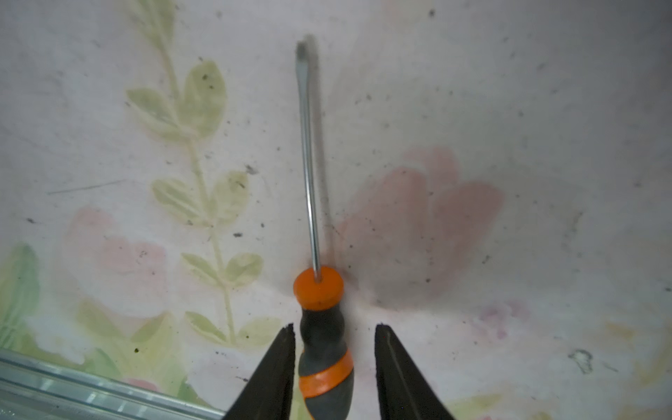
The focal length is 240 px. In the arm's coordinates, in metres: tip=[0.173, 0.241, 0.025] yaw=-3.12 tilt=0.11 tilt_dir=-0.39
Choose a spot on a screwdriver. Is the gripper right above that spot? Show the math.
Screwdriver: at (317, 287)
Going straight down, the gripper lands at: (334, 339)
Offset right in the picture ≈ -0.007 m
Offset up in the picture ≈ 0.022 m
Picture right, in the arm's axes = (cos(yaw), sin(yaw)) = (cos(-3.12), sin(-3.12)) = (-1.000, -0.022)
Picture up, in the arm's axes = (-sin(yaw), cos(yaw)) = (0.022, -1.000)
Move = offset right × picture right + offset up × picture up = -0.007 × (-1.000, -0.022) + 0.022 × (0.022, -1.000) = (0.007, -0.022) m
Goal = tip + move = (0.173, 0.241) + (0.007, -0.022) = (0.180, 0.219) m
Distance to move = √(0.007² + (-0.022)²) = 0.023 m
Lined up (within 0.02 m)? 0.023 ≥ 0.02, so no
